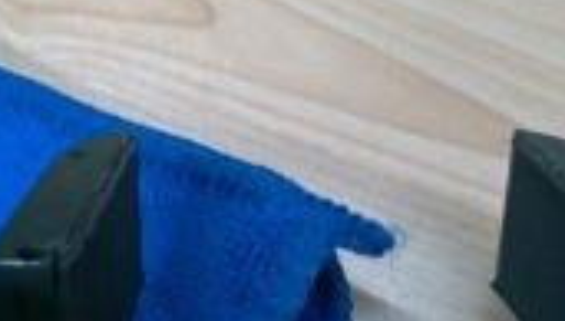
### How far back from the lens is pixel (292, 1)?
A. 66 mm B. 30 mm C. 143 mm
C

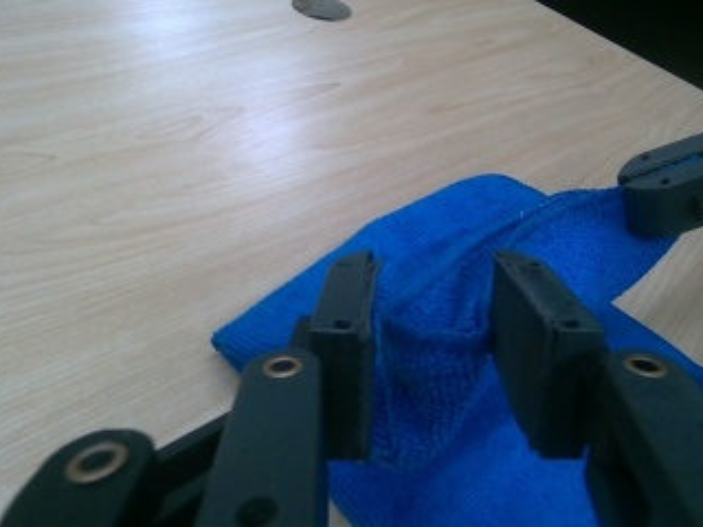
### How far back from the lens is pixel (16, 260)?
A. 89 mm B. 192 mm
B

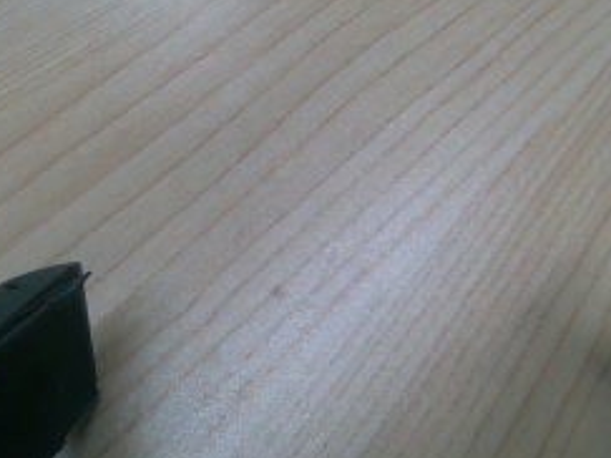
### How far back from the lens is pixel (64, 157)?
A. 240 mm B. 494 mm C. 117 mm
C

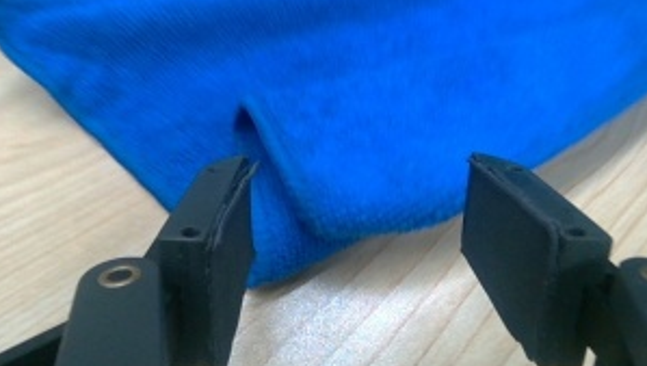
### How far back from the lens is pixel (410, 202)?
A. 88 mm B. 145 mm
B

